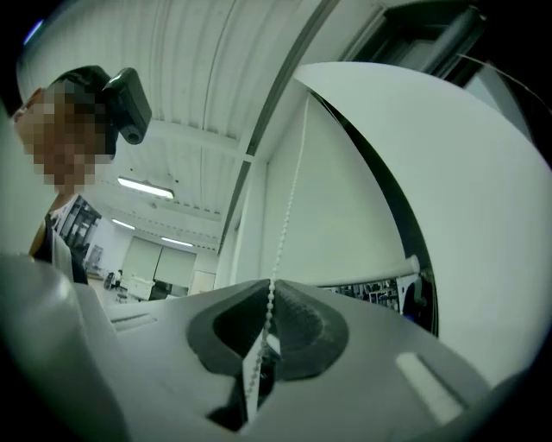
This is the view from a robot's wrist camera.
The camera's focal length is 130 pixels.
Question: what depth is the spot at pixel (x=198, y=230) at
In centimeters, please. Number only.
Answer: 353.4

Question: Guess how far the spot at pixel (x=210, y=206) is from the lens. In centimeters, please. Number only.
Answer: 249.5

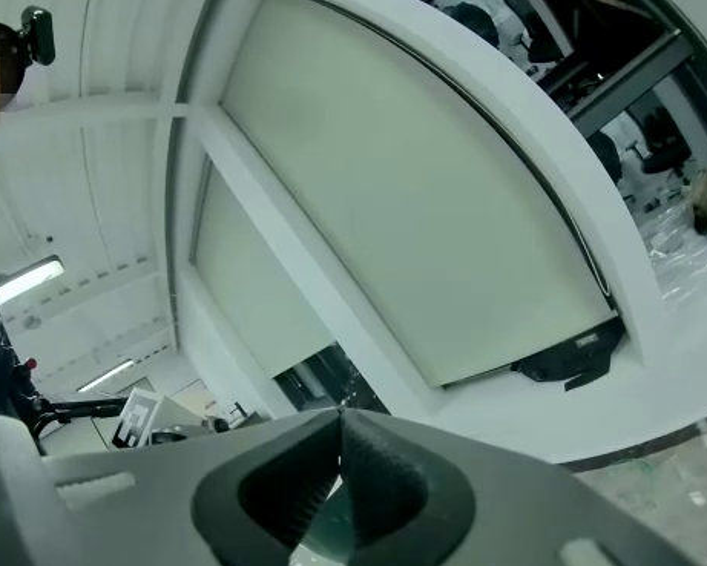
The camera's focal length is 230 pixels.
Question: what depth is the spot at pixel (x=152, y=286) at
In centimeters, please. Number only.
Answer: 242.1

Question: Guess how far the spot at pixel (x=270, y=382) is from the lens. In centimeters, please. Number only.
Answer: 206.9

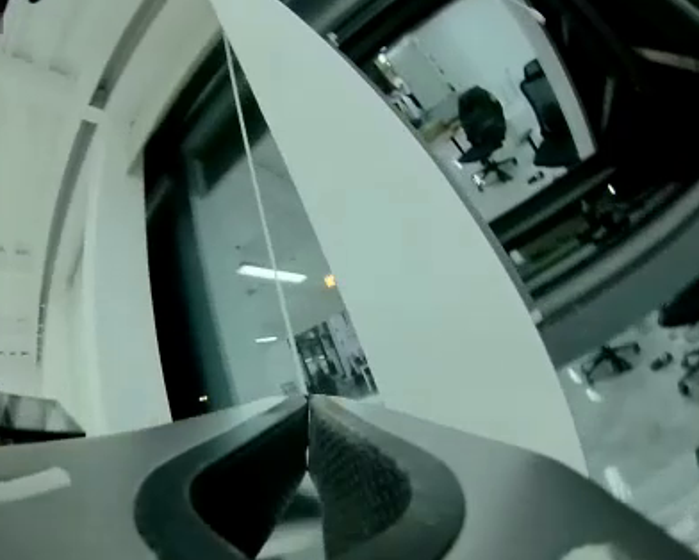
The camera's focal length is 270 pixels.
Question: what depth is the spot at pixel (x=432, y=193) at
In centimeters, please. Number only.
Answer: 13.9

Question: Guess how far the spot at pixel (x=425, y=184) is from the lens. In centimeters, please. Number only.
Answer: 14.1

